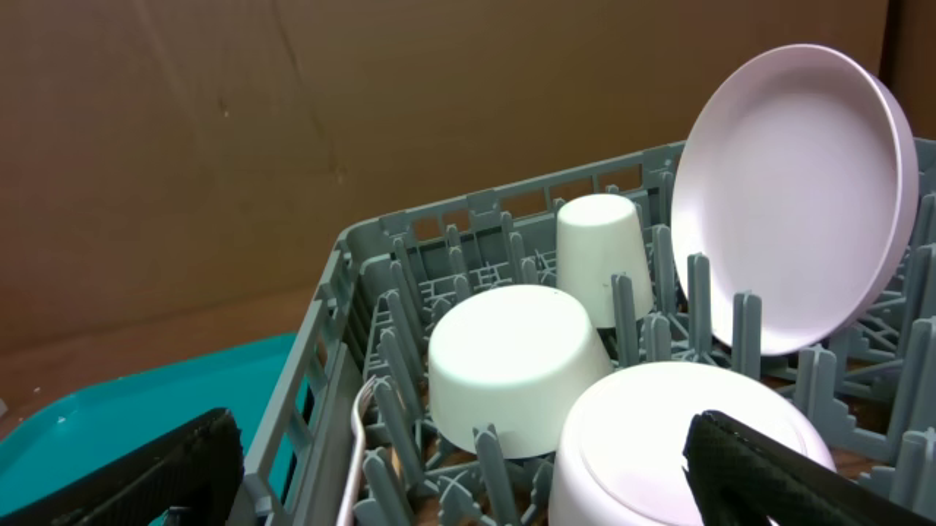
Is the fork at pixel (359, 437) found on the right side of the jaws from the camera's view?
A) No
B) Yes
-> A
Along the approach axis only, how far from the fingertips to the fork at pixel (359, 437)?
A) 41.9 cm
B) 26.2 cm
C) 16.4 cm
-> C
